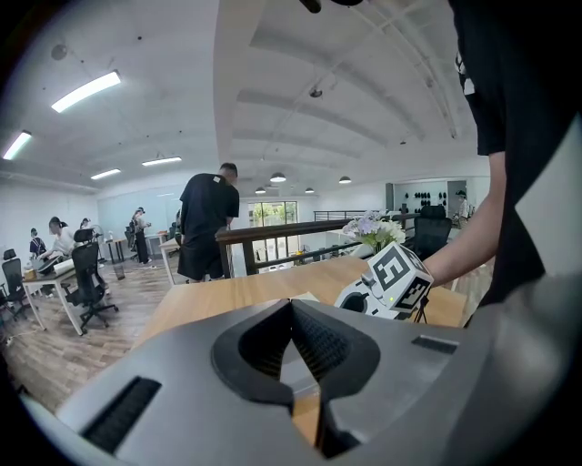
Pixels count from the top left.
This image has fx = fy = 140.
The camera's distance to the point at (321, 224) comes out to 0.933m.
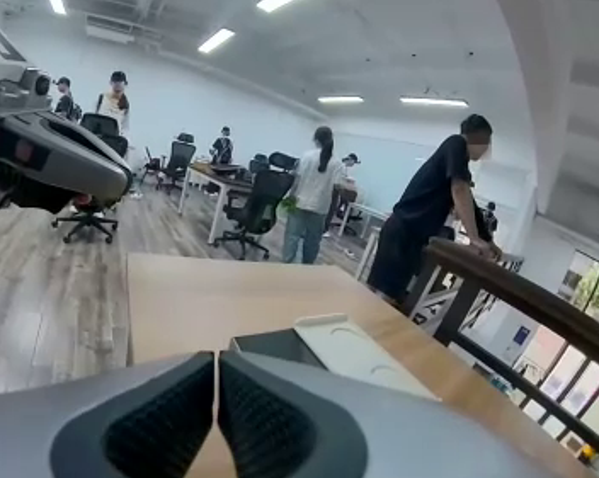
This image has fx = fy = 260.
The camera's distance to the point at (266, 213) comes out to 2.683m.
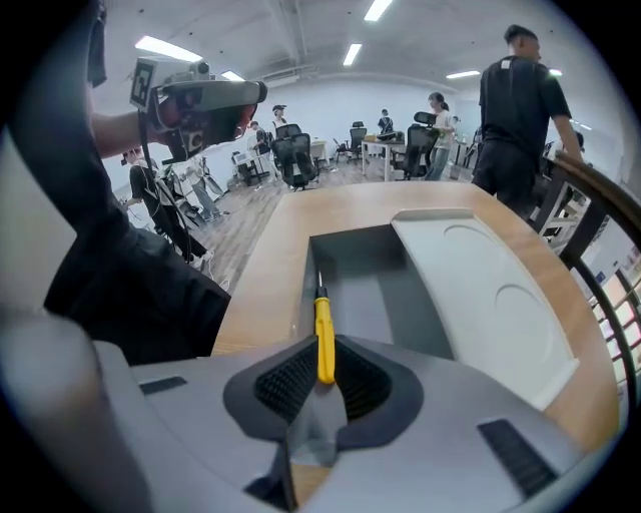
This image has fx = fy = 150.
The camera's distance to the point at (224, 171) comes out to 3.610m.
